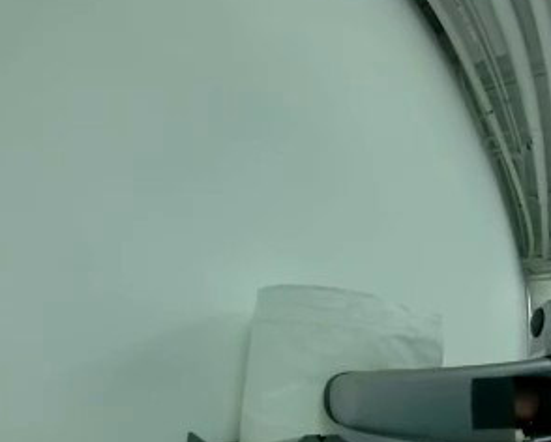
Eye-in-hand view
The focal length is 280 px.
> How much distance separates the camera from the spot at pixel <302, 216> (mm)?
265 millimeters
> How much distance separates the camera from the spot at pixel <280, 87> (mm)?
294 millimeters
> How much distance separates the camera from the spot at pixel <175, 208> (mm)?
185 millimeters
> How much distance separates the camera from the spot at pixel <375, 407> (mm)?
90 millimeters
